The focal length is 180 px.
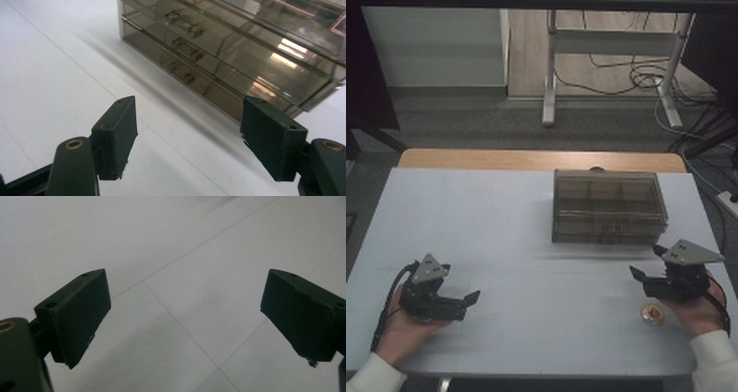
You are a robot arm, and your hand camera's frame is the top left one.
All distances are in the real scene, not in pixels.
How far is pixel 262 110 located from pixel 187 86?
14.1cm

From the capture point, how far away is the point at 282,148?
2.76 inches

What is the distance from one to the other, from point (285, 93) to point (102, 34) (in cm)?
25.2

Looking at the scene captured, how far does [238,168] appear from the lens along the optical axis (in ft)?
0.550

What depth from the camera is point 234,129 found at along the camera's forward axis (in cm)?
19.4

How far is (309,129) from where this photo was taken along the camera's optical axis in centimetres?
20.8

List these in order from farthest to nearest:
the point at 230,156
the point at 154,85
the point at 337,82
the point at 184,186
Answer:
the point at 154,85
the point at 230,156
the point at 184,186
the point at 337,82

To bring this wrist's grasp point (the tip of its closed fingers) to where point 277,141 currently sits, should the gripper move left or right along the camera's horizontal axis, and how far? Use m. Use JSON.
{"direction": "right", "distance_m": 0.034}

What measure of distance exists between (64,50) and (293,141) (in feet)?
0.869

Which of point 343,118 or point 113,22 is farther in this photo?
point 113,22

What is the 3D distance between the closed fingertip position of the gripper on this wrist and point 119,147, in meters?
0.051

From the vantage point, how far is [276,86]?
0.150 meters

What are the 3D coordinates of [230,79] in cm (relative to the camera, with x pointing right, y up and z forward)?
(5.7, 1.8, 17.5)

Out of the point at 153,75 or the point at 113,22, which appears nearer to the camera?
the point at 153,75

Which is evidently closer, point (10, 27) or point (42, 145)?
point (42, 145)

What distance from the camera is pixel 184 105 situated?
0.673 ft

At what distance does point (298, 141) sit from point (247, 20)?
10.3cm

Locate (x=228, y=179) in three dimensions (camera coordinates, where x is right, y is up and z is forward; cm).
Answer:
(5.1, -7.4, 16.1)

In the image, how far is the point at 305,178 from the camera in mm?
65

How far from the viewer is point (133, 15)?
0.720 feet

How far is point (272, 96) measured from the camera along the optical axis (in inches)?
6.17

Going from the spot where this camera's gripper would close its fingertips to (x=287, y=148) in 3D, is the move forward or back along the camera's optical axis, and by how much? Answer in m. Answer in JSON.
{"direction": "back", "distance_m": 0.043}

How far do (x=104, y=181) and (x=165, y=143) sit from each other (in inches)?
2.41

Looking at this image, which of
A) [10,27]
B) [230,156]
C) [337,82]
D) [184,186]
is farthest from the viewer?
[10,27]

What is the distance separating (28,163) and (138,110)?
10.3cm

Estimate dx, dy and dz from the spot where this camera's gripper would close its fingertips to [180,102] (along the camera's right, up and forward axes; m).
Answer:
(0.001, 0.001, 0.095)

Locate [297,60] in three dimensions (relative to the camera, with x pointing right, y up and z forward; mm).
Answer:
(91, 28, 129)
